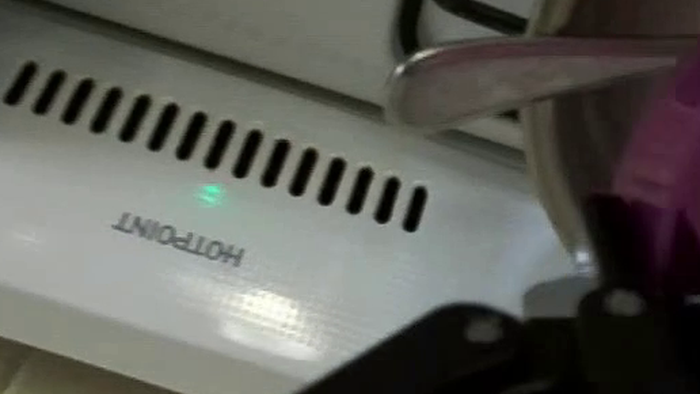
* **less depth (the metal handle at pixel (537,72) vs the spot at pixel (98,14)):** the metal handle at pixel (537,72)
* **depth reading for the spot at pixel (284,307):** 34.8 centimetres
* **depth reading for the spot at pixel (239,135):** 37.6 centimetres
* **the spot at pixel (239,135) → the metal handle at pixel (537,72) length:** 21.3 centimetres
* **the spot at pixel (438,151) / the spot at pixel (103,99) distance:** 12.6 centimetres
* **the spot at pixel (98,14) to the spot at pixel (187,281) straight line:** 11.6 centimetres
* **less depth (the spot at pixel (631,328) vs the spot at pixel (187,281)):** the spot at pixel (631,328)
